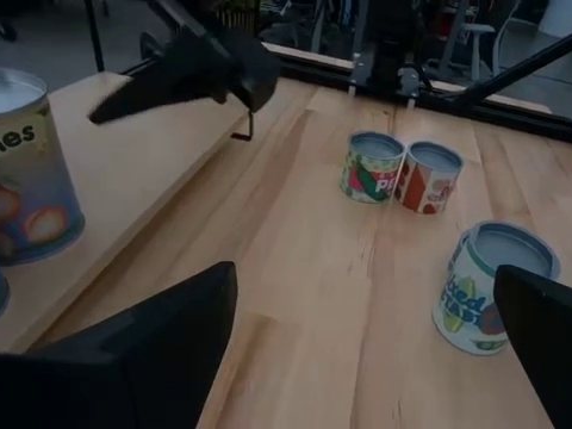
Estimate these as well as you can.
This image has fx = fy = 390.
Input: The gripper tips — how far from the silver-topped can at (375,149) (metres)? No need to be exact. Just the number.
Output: 0.34
